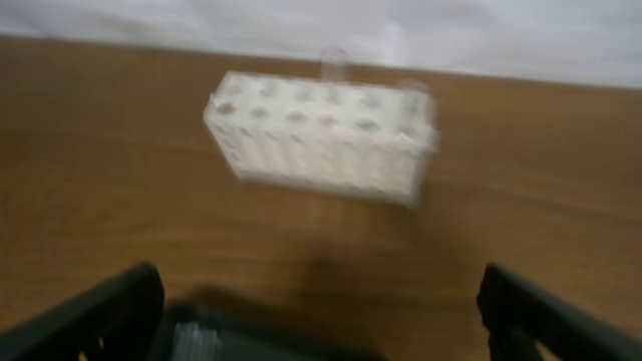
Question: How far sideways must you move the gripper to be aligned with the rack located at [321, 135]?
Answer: left by 0.012 m

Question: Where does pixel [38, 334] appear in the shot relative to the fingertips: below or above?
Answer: below

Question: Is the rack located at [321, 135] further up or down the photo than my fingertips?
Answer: up

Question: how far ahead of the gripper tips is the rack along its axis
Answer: 0.180 m

